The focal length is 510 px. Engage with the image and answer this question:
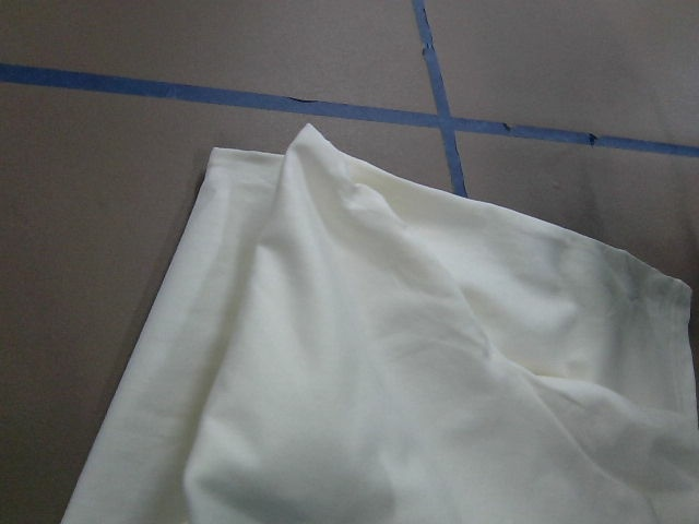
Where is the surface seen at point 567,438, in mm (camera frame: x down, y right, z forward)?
(93, 116, 272)

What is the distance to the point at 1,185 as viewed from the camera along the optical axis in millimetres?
220

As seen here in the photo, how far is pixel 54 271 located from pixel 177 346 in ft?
0.199

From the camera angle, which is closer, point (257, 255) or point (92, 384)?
point (92, 384)

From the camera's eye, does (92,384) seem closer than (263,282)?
Yes

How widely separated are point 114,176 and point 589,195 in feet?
0.972

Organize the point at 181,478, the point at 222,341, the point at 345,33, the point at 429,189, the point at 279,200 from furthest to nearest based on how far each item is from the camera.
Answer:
the point at 345,33
the point at 429,189
the point at 279,200
the point at 222,341
the point at 181,478

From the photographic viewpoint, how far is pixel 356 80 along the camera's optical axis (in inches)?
12.14

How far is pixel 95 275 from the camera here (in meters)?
0.221

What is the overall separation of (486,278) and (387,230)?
0.069 meters

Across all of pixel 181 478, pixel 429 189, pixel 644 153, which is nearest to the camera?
pixel 181 478

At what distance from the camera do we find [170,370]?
21.8 centimetres

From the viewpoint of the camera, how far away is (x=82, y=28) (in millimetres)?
259

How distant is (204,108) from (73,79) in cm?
6.3

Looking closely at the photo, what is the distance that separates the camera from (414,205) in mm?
290

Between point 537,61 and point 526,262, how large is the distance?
172mm

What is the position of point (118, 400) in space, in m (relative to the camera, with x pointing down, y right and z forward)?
(0.055, -0.094, 0.207)

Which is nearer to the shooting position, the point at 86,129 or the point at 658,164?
the point at 86,129

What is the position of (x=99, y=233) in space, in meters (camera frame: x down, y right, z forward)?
(-0.014, -0.112, 0.228)

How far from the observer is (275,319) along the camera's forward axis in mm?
231

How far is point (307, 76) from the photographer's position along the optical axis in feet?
0.976

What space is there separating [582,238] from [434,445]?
6.95 inches

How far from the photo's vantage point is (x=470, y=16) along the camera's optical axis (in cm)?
37.0
